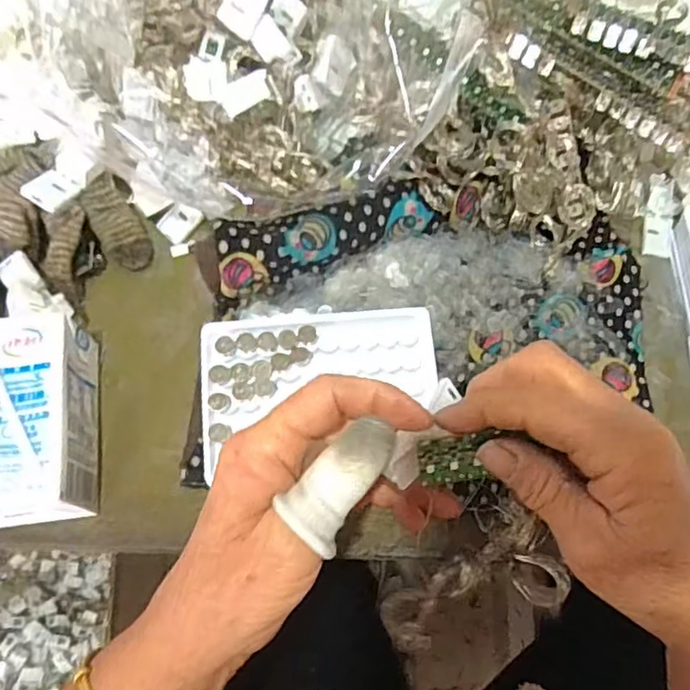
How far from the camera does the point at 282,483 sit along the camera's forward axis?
0.228 m

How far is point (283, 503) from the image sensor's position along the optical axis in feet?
0.718

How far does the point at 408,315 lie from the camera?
0.357 m

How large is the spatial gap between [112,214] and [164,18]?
4.63 inches

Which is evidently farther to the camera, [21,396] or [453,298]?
[453,298]

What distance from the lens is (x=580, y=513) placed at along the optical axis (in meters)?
0.203

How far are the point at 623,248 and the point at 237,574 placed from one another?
317 millimetres

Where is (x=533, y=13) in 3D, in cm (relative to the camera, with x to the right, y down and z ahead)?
(11.8, -19.6, 38.6)

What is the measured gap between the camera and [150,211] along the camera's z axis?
42.4 centimetres

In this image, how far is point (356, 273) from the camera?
15.18 inches

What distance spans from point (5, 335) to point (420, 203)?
0.244 metres

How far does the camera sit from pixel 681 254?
1.217 feet

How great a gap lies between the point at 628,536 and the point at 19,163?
0.408 m

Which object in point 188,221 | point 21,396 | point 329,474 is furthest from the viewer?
point 188,221

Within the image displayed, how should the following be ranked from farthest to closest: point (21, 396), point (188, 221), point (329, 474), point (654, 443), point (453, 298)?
point (188, 221), point (453, 298), point (21, 396), point (329, 474), point (654, 443)

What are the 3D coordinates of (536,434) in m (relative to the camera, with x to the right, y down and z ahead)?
(0.072, 0.034, 0.210)

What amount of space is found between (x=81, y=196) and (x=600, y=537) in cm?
36.4

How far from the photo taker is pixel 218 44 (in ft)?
1.381

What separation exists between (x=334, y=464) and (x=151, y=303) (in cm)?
22.2

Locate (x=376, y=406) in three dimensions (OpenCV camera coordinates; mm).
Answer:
(14, 27, 239)

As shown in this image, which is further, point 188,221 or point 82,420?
point 188,221

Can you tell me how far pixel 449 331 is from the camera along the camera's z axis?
36.9cm
